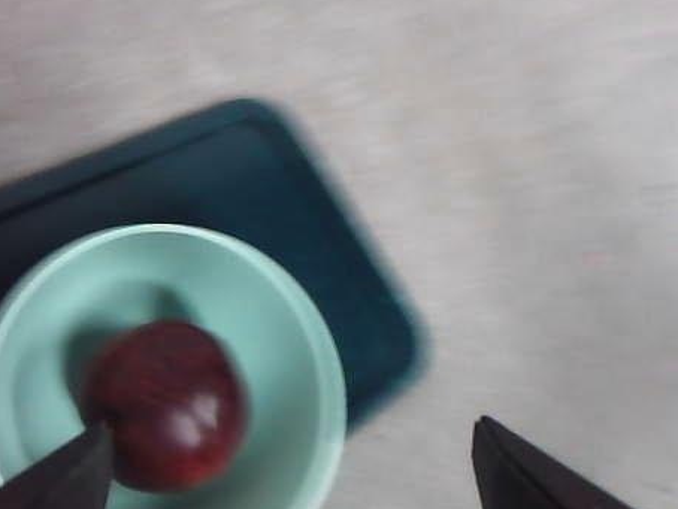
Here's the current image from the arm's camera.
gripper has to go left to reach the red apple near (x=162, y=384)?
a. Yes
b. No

a.

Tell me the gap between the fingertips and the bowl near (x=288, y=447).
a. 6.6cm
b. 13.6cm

b.

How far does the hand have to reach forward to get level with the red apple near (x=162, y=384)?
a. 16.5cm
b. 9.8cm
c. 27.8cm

b.

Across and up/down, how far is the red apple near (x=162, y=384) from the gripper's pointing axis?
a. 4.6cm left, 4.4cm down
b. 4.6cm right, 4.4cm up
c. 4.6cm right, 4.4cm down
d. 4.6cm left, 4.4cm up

a.

